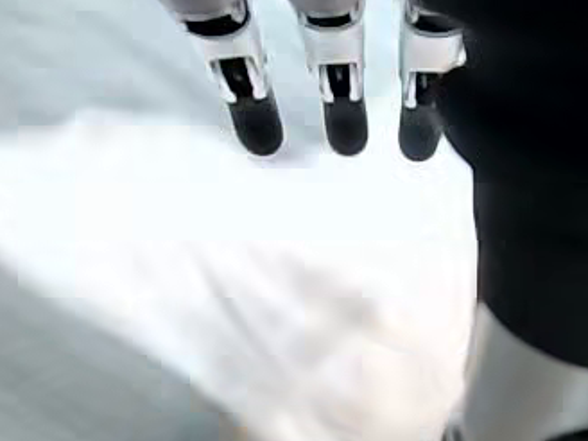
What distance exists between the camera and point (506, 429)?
0.077m

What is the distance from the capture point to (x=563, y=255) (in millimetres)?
48

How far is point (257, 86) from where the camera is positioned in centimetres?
17.4

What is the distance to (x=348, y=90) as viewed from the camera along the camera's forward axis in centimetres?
18.0

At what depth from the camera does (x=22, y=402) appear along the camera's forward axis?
57.5cm

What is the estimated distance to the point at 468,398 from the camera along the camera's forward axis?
8.5 centimetres

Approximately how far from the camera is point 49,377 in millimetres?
597

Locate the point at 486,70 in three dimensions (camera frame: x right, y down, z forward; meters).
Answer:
(0.020, -0.015, 0.053)

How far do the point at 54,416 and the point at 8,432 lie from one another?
3.9cm

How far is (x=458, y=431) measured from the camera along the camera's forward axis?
0.090 metres

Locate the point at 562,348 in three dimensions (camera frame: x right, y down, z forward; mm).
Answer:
(27, 13, 52)

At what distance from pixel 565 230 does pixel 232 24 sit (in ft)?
0.384

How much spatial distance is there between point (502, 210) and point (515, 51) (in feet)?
0.051

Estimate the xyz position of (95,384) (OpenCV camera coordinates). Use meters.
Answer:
(-0.202, 0.172, 0.608)

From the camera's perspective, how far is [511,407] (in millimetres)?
75
